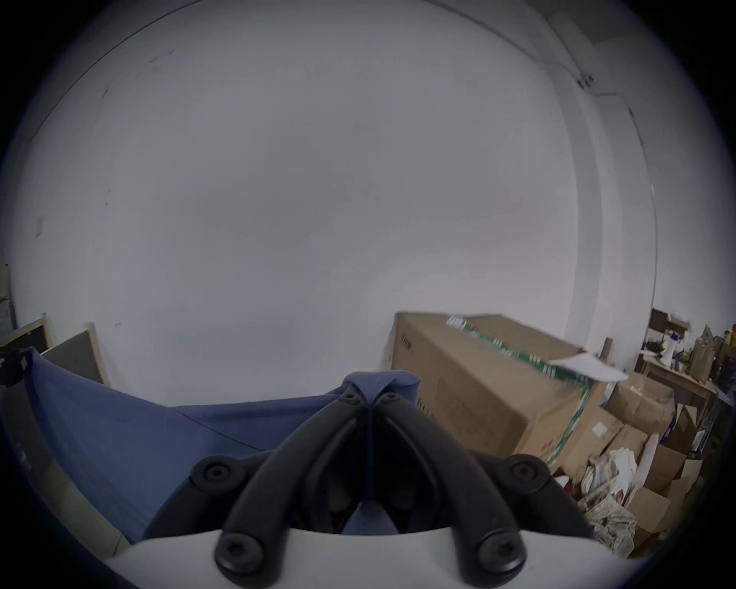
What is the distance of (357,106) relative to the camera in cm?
62.6

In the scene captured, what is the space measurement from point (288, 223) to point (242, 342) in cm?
45.4

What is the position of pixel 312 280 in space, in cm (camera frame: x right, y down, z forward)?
(-18.9, -4.8, 72.4)

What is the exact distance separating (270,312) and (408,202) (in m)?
0.636

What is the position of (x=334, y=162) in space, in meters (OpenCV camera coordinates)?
(-0.114, -0.457, 0.660)

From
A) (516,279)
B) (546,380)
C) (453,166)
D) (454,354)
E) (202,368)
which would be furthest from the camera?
(516,279)

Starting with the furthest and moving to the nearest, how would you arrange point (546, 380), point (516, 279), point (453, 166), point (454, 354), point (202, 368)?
point (516, 279), point (453, 166), point (202, 368), point (454, 354), point (546, 380)

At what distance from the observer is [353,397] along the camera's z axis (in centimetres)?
9.2

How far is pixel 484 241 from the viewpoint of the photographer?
2.829 feet

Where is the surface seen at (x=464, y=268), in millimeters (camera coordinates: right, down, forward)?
(410, -113, 861)

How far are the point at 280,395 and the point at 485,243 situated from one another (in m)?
1.084

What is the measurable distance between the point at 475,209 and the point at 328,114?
708 millimetres

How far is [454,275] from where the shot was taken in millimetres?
856

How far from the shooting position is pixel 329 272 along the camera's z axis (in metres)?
0.733

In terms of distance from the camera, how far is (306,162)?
637 millimetres

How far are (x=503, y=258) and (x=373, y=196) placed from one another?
2.237ft

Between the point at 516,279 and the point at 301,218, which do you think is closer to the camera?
the point at 301,218

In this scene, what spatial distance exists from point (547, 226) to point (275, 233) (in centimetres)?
142.6

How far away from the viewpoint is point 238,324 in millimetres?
684

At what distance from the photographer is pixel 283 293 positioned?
2.323ft

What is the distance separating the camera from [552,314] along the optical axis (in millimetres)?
1125

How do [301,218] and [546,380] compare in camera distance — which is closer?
[546,380]
